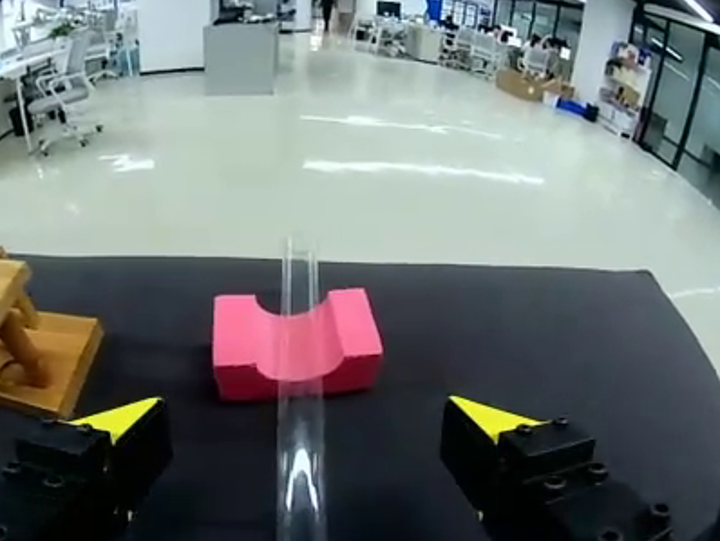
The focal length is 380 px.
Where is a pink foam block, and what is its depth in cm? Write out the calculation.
Position in the image: (330, 344)
Opposite edges: (214, 349), (380, 340)
Size in the image = √((380 − 214)² + (349 − 340)²) = 166 px
Physical size ≈ 7.9 cm
Depth = focal length × physical size ÷ size in the image = 380 × 7.9 ÷ 166 = 18.1 cm
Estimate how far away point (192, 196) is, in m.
1.95
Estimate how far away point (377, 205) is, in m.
2.01
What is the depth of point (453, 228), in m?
1.90
